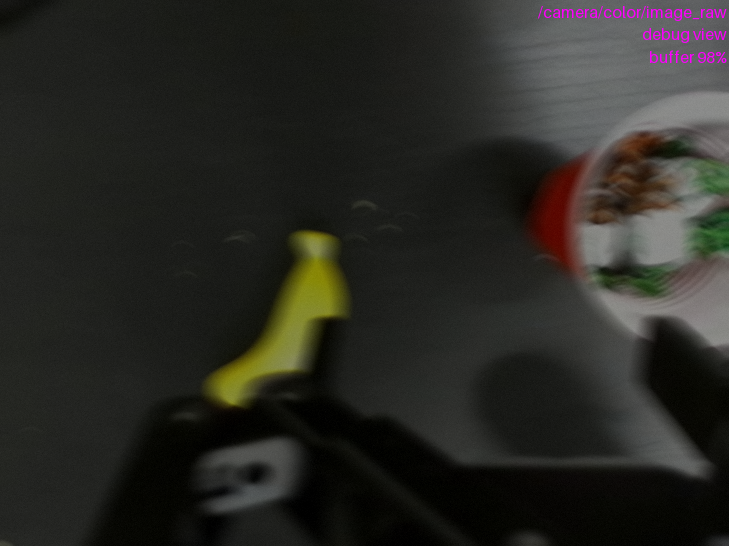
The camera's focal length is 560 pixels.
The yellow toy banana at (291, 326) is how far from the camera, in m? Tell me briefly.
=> 0.264 m or so.
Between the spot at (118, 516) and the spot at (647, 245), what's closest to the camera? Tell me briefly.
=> Going with the spot at (118, 516).
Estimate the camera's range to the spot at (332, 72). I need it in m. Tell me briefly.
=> I'd estimate 0.259 m.
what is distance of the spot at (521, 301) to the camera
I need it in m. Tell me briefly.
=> It's 0.279 m away.
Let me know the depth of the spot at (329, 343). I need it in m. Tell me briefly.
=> Close to 0.138 m.
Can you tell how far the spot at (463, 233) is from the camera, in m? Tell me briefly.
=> The depth is 0.273 m.
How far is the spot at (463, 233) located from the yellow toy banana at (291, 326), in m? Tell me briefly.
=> My estimate is 0.095 m.
